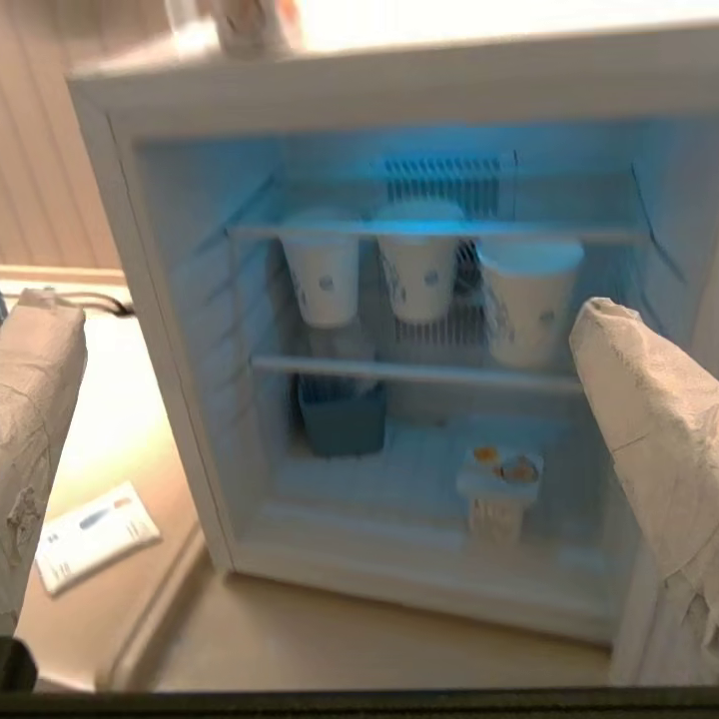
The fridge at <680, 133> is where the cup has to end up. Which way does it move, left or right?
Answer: Right.
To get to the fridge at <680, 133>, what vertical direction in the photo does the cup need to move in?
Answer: Up.
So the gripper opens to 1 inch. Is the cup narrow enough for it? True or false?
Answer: False.
